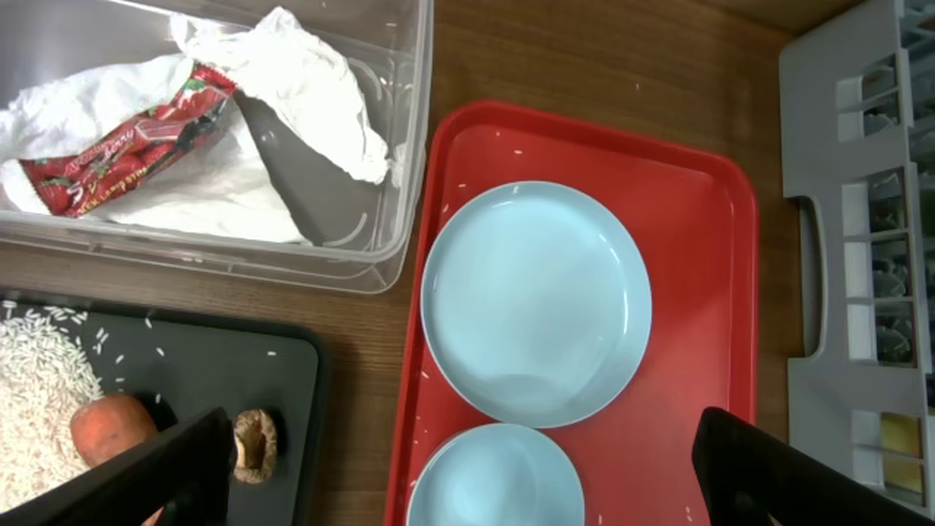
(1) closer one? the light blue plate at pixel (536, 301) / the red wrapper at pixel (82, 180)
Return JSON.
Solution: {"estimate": "red wrapper"}
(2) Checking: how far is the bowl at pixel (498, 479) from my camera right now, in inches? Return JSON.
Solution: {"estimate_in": 13.5}
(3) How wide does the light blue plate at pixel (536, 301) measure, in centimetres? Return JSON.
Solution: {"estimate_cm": 18.2}
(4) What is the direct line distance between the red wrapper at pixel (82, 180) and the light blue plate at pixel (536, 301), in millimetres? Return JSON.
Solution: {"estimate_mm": 307}
